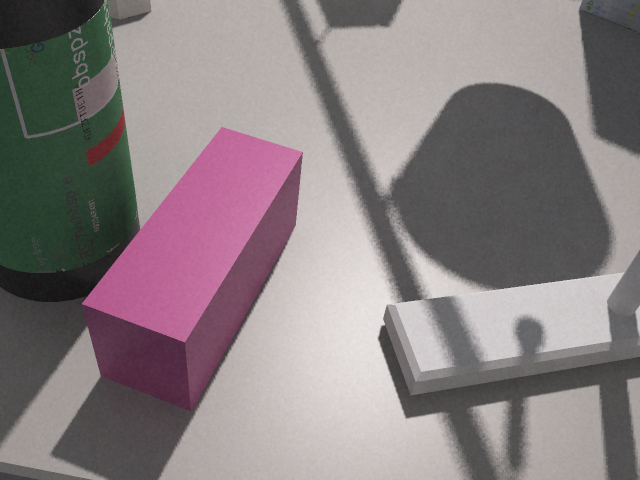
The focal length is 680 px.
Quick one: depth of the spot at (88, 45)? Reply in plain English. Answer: Its depth is about 174 mm.
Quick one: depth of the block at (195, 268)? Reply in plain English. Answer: Its depth is about 195 mm.
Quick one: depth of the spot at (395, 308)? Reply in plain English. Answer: Its depth is about 224 mm.
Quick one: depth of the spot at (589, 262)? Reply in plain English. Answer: Its depth is about 263 mm.
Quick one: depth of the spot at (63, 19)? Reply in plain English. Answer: Its depth is about 163 mm.
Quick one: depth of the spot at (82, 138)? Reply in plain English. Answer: Its depth is about 188 mm.
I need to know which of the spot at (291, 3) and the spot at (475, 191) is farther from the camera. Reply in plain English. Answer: My answer is the spot at (291, 3).
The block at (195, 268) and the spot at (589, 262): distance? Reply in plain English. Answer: About 156 mm.
